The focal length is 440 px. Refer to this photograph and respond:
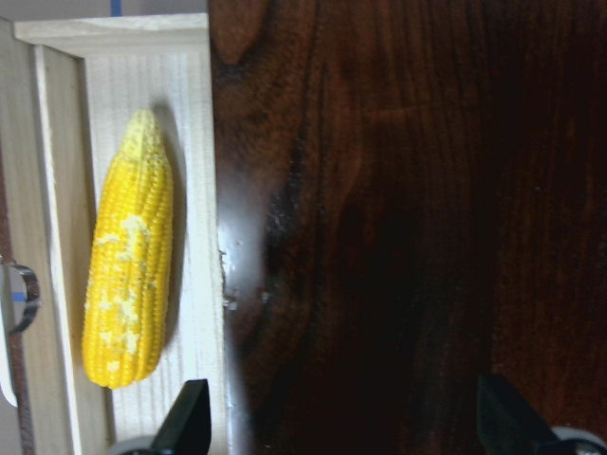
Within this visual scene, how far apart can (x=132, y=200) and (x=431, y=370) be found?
0.21 metres

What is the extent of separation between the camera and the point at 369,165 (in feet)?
0.74

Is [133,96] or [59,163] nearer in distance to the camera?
[59,163]

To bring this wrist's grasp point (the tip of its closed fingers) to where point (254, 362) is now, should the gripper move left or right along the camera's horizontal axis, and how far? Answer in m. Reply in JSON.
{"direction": "left", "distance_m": 0.041}

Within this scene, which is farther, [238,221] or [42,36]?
[42,36]

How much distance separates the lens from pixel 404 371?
0.24m

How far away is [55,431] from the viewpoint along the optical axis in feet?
0.99

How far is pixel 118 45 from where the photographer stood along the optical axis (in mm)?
282

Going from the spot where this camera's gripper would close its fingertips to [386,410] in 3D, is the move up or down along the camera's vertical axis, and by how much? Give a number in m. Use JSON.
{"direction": "down", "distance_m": 0.044}

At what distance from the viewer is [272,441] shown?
0.813 feet

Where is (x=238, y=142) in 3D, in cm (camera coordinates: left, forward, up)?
(3.5, 22.6, 4.5)

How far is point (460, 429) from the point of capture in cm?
24.7

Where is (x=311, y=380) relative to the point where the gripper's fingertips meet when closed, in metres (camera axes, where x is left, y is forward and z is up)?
(0.009, 0.083, -0.026)

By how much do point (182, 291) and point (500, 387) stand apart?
24.5 cm

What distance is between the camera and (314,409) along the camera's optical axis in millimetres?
245

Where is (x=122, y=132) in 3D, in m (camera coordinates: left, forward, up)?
(0.130, 0.311, 0.069)

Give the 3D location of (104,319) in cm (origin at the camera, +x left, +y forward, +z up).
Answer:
(13.0, 28.3, -5.9)

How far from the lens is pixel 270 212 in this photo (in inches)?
9.08

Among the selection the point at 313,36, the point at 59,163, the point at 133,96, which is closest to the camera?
the point at 313,36

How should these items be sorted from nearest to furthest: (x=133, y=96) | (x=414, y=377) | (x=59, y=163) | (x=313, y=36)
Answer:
(x=313, y=36)
(x=414, y=377)
(x=59, y=163)
(x=133, y=96)

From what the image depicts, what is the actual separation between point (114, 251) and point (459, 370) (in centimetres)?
21.9

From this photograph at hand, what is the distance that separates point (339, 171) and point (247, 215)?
53 mm

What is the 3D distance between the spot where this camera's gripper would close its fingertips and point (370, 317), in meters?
0.08

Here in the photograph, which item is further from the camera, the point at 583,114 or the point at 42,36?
the point at 42,36

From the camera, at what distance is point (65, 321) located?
29.5 cm

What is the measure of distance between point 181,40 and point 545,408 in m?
0.31

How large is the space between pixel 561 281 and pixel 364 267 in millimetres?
105
